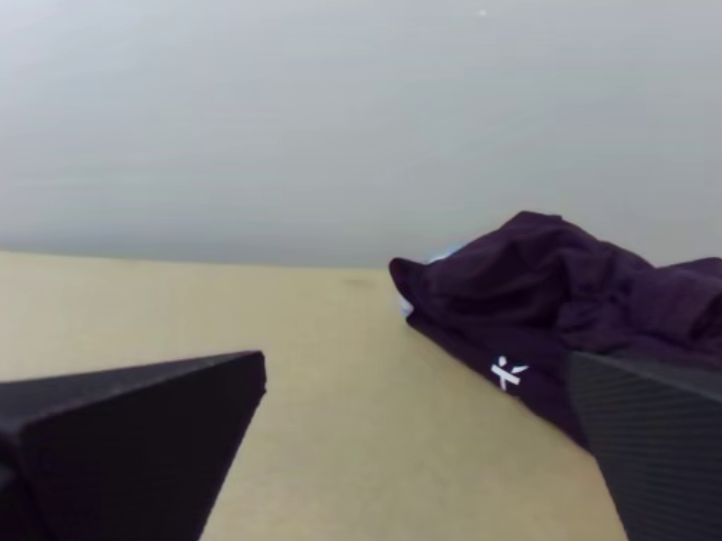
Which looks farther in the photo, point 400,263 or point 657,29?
point 657,29

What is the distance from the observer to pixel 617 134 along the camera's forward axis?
0.557 meters

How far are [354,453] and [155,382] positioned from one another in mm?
234

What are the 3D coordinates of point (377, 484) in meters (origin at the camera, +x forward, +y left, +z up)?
(0.258, -0.007, -0.121)

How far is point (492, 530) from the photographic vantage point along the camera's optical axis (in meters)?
0.220

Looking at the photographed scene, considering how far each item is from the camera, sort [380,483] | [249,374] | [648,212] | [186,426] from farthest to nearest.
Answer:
[648,212] > [380,483] > [249,374] > [186,426]

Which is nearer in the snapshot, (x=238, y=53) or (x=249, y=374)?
(x=249, y=374)

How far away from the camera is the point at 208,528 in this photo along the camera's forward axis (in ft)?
0.724

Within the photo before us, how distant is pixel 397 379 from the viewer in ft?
1.179

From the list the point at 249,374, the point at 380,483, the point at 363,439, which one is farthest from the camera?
the point at 363,439

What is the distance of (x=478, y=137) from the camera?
569 mm

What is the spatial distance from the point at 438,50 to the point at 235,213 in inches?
12.78

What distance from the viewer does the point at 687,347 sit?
0.222m

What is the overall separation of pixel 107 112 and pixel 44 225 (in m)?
0.207

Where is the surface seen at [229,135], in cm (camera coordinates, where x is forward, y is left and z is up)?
(58.0, 16.7, 16.6)

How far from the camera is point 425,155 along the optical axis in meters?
0.580

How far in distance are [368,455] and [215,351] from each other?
6.83 inches

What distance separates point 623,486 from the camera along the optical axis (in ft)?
0.251

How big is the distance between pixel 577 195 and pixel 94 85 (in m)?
0.669

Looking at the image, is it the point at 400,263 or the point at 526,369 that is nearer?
the point at 526,369

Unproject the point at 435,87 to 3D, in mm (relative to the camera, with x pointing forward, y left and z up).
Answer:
(550, -86, 219)

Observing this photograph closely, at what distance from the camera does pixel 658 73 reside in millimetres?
521

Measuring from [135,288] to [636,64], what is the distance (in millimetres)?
672
